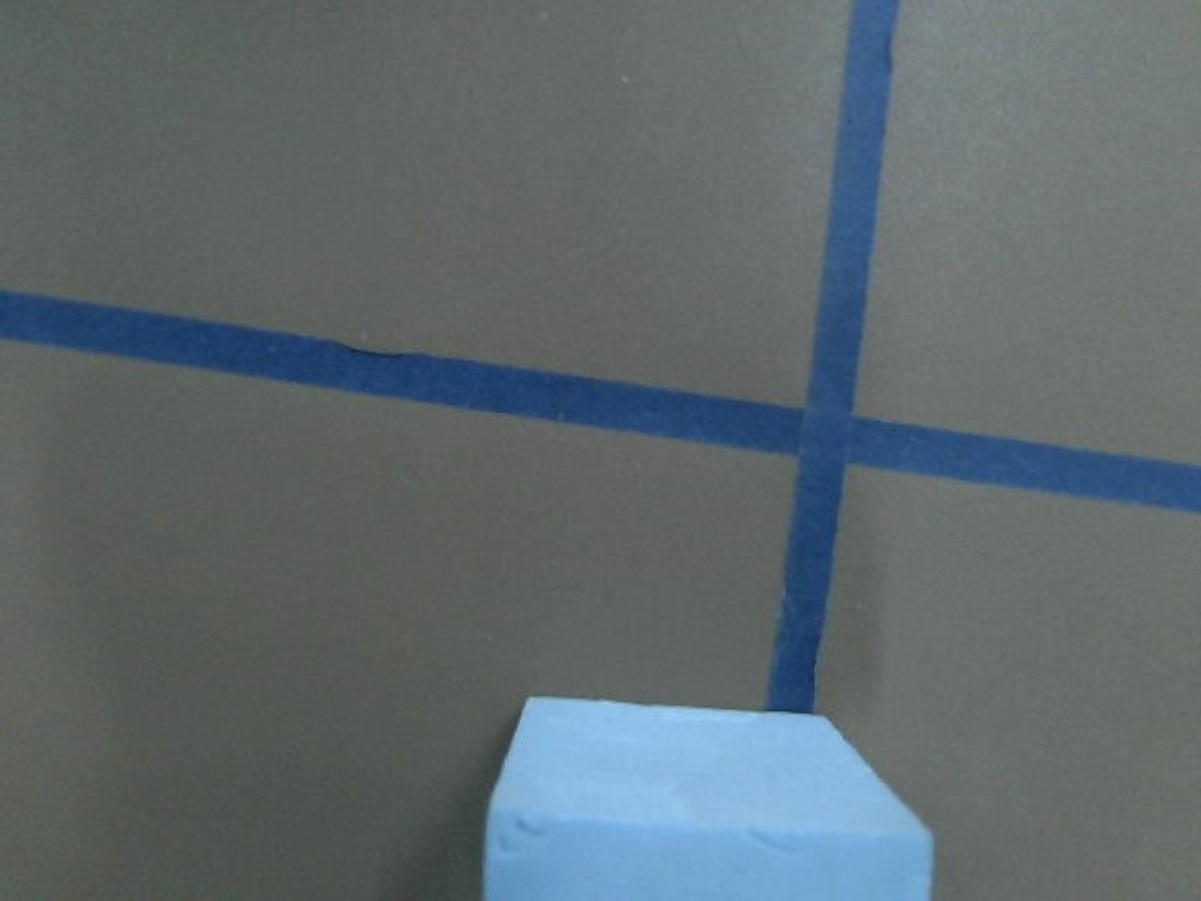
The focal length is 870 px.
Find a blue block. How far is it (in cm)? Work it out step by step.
Pixel: (623, 802)
Endpoints: (492, 799), (897, 799)
Apparent size = 897 - 492 = 405 px
Real size ≈ 6.1 cm
Depth = focal length * real size / apparent size = 870 * 6.1 / 405 = 13.1 cm
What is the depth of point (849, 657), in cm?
17.9
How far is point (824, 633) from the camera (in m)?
0.179
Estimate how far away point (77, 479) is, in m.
0.178
